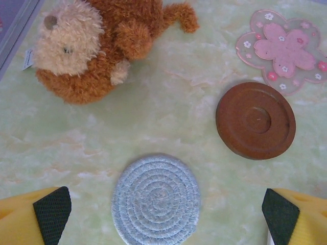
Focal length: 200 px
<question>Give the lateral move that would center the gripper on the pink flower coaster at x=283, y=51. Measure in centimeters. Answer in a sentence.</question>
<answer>The side offset from the fingertips to the pink flower coaster at x=283, y=51 works out to 18.6 centimeters to the right.</answer>
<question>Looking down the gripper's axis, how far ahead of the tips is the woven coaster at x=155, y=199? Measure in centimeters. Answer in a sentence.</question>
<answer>The axial distance from the jaws to the woven coaster at x=155, y=199 is 9.1 centimeters.</answer>
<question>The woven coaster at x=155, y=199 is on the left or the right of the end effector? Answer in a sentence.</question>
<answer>Relative to my fingers, the woven coaster at x=155, y=199 is on my left.</answer>
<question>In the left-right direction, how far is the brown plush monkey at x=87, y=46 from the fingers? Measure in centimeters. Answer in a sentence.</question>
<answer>Measured sideways from the fingers, the position of the brown plush monkey at x=87, y=46 is 7.8 centimeters to the left.</answer>
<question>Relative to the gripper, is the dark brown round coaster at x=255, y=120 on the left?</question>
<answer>no</answer>
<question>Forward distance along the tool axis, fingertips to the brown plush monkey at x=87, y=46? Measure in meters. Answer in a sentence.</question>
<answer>Looking down the gripper's axis, the fingertips are behind the brown plush monkey at x=87, y=46 by 0.136 meters.</answer>
